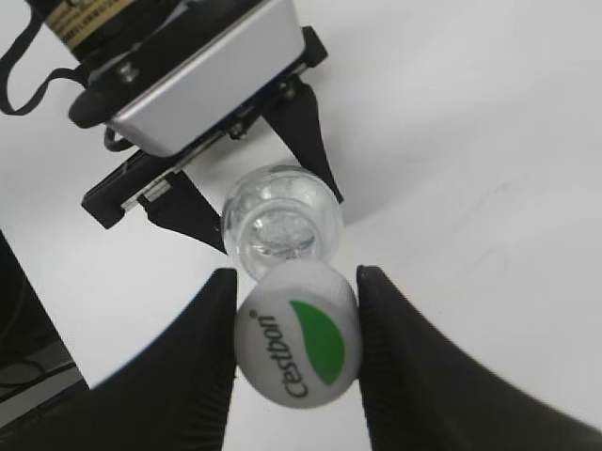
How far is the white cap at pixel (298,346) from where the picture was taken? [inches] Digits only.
4
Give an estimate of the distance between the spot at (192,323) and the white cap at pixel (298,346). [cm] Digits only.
3
